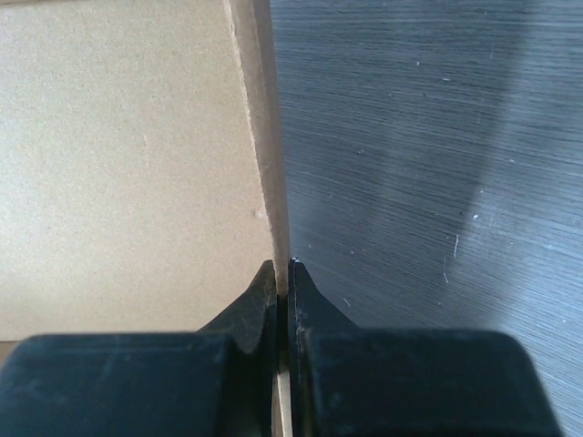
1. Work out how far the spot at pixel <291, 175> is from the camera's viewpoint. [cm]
Around 32.6 cm.
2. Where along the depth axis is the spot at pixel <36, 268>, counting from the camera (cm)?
That's 18.1 cm.
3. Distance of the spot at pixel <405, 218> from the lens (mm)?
About 266 mm.
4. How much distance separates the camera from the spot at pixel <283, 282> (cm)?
11.4 cm, roughly.
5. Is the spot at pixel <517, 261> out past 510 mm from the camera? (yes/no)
No
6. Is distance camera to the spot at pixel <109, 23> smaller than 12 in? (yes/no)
Yes
